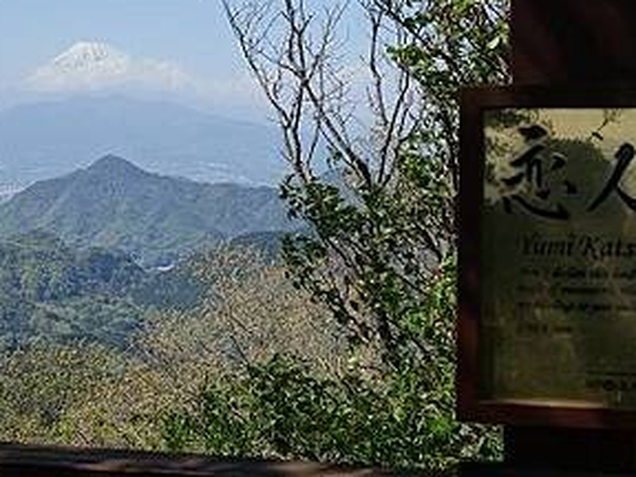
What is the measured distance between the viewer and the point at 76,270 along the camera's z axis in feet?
215

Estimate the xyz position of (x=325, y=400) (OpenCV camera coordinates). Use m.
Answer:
(0.04, 0.74, 5.57)

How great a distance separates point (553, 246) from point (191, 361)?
54.9 feet

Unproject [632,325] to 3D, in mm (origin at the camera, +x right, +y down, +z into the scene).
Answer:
(353, 98, 1368)

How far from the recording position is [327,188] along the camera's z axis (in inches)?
238

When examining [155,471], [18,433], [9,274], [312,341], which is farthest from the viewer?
[9,274]

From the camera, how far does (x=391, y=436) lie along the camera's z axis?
521 centimetres

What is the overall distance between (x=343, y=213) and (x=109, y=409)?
10.4 metres

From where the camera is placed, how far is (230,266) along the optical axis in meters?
17.7

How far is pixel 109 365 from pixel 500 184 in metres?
22.3

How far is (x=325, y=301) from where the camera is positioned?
635 centimetres

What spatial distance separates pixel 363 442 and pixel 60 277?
196ft

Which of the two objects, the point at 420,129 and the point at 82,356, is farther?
the point at 82,356

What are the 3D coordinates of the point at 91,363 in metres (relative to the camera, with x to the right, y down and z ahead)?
(-4.25, 2.35, 23.29)

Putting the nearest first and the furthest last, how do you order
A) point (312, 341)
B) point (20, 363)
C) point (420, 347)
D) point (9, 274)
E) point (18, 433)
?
point (420, 347)
point (312, 341)
point (18, 433)
point (20, 363)
point (9, 274)

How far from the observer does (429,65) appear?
5454mm

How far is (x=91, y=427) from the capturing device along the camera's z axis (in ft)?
42.5

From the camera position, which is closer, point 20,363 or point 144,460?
point 144,460

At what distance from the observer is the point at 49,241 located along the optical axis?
7337 cm

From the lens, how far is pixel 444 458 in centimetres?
513

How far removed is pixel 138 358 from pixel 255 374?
636 inches

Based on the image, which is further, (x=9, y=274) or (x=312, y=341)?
(x=9, y=274)

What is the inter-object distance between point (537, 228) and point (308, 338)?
44.4 feet
